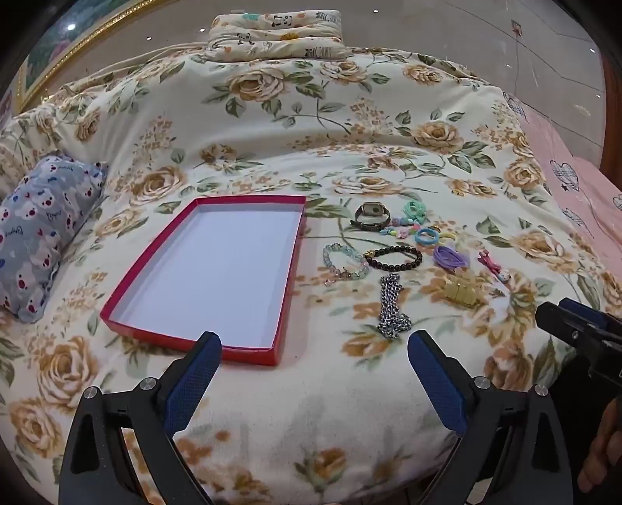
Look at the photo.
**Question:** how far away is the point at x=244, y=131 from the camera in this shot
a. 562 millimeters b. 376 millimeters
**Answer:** a

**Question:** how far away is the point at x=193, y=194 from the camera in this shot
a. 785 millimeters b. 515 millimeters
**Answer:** b

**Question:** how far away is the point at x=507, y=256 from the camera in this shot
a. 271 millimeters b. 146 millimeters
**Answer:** a

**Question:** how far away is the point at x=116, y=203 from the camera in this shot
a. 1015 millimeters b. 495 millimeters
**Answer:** b

